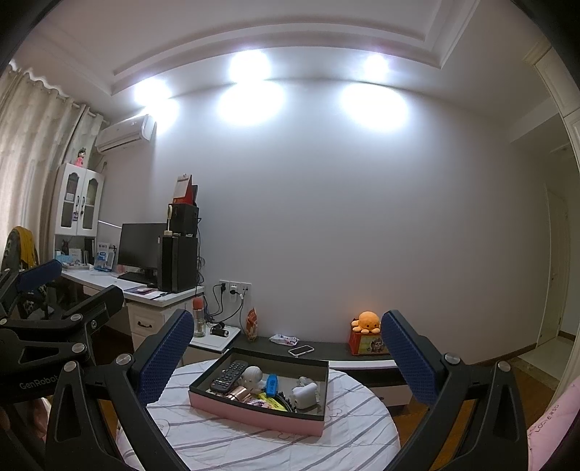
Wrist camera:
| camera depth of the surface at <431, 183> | 140.0 cm. |
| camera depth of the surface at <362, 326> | 127.7 cm. |
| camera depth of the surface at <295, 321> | 151.2 cm. |
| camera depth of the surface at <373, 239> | 145.7 cm. |
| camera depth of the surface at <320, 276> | 149.7 cm. |
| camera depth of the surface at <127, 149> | 174.0 cm. |
